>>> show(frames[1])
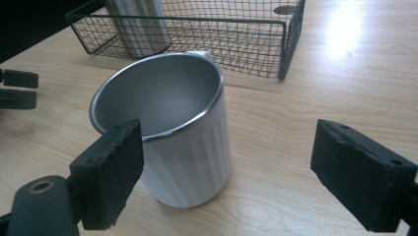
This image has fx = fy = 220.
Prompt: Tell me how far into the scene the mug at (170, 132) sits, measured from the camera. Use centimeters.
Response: It's roughly 10.8 cm from the lens.

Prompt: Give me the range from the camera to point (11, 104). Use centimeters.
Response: It's 25.5 cm away.

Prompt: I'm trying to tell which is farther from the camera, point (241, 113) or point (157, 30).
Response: I think point (157, 30).

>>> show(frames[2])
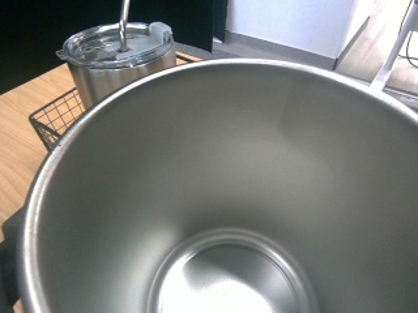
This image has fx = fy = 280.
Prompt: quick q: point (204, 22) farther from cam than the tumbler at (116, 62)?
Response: yes

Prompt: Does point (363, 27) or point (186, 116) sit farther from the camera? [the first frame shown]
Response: It's point (363, 27).

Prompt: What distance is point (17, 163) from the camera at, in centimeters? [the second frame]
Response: The depth is 36.6 cm.

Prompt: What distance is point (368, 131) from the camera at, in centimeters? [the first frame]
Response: Approximately 21.1 cm.

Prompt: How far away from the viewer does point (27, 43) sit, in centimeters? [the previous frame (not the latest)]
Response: About 81.3 cm.

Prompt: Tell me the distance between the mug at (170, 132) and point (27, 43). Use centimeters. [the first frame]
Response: Estimated: 101.9 cm.

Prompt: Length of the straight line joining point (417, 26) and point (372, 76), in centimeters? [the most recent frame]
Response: Around 32.5 cm, point to point.

